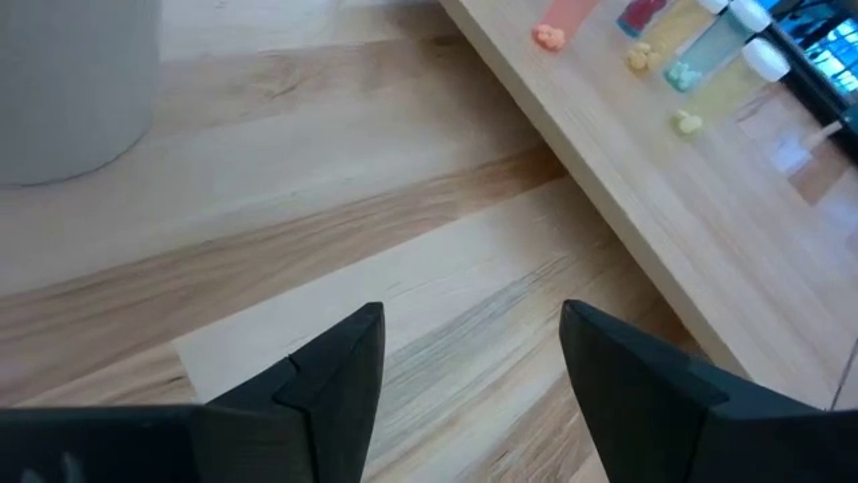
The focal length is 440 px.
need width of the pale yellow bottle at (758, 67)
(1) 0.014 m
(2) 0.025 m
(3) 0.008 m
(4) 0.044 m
(2)
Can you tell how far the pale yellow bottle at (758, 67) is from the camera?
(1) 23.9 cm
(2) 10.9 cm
(1)
